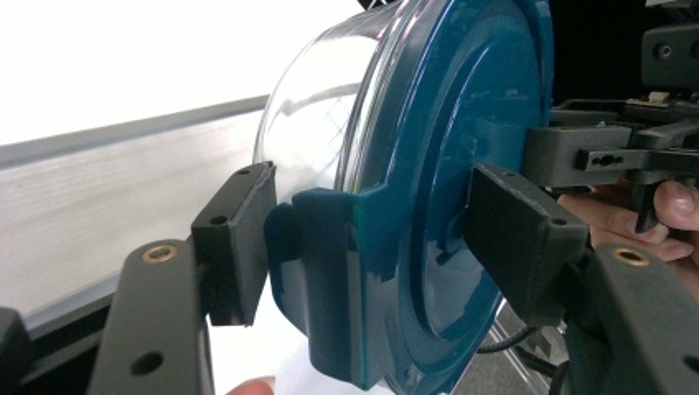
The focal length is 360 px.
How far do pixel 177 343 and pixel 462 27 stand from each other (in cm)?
9.7

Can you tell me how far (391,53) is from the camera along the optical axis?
3.51 inches

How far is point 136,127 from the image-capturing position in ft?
1.147

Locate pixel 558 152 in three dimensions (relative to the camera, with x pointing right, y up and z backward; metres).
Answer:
(0.100, 0.022, -0.170)

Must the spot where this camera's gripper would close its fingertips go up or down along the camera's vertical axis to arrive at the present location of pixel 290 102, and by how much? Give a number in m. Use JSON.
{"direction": "up", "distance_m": 0.030}

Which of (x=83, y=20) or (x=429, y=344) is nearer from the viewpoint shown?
(x=429, y=344)

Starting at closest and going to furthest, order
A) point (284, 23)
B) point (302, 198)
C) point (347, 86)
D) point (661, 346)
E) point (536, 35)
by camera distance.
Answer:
point (661, 346) → point (302, 198) → point (347, 86) → point (536, 35) → point (284, 23)

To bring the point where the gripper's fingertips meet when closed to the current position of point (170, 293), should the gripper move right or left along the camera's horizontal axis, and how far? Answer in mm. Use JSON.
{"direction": "left", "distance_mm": 35}

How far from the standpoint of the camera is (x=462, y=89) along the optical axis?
0.332 ft

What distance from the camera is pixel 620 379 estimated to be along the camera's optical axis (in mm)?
52

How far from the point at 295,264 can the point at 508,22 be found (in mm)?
110

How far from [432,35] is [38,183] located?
33.4 cm

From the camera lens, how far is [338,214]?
8.0 cm

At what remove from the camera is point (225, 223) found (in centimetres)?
7.4

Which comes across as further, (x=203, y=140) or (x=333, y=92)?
(x=203, y=140)

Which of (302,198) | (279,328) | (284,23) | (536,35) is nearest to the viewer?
(302,198)

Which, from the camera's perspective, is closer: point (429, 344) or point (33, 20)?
point (429, 344)

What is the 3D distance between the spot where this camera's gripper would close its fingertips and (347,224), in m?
0.030

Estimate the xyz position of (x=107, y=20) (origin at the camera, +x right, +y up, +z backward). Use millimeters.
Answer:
(-266, 196, -391)

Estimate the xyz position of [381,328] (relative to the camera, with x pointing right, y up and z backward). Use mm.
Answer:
(8, -34, -93)

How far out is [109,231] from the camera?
29.5 cm

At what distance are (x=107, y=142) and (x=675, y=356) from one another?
0.394m

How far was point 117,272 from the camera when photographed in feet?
0.934

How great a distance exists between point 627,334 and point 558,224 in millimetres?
27

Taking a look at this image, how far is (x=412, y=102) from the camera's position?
0.085 meters

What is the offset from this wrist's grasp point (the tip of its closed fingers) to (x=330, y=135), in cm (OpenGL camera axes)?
(-1.0, 1.3, 0.3)

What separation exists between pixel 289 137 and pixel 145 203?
256mm
